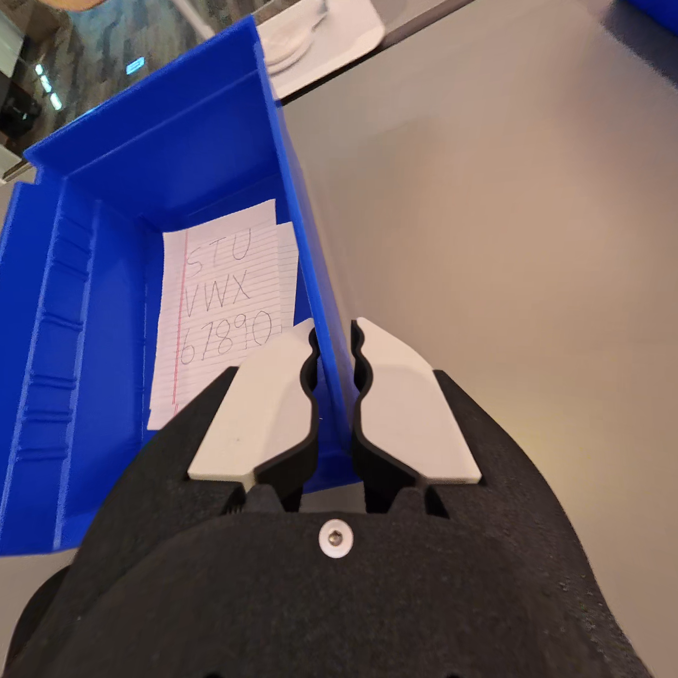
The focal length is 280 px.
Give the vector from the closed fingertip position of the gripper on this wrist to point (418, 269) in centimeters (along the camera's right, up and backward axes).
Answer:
(6.0, 4.4, -6.7)

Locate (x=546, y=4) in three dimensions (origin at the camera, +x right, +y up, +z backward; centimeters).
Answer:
(18.4, 29.6, -25.1)

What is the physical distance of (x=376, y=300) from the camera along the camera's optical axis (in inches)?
8.39

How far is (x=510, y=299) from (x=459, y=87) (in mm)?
209

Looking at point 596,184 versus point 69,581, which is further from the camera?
point 596,184

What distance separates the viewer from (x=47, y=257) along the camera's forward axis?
0.21 meters

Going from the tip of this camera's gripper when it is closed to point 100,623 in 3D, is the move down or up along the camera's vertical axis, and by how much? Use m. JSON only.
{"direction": "down", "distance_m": 0.048}

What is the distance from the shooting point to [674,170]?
179mm

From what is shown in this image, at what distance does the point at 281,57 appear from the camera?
33.0 centimetres

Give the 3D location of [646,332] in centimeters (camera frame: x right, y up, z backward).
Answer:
(17.2, 0.4, -15.9)

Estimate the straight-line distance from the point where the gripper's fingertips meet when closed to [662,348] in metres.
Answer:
0.18

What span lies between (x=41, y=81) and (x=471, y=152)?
15.473ft

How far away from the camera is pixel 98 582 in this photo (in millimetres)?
47

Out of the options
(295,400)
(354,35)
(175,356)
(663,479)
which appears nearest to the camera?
(295,400)

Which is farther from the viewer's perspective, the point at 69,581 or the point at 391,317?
the point at 391,317

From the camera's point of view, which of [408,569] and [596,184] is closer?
[408,569]

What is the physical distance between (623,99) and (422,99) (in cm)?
14.8

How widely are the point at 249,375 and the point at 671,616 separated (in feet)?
0.69

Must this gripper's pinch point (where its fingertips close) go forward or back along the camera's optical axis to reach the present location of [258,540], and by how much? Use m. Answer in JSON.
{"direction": "back", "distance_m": 0.096}

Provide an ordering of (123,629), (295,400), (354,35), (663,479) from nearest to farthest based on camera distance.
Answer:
(123,629), (295,400), (663,479), (354,35)

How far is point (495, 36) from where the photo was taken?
0.26 meters

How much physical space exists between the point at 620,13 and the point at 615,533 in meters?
0.38

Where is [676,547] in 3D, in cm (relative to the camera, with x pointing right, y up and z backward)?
(15.5, -9.6, -13.1)

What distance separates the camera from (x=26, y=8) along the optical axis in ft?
10.08

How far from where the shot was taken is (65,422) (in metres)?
0.19

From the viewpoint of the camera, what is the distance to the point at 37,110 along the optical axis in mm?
2591

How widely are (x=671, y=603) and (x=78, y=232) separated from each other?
0.43 m
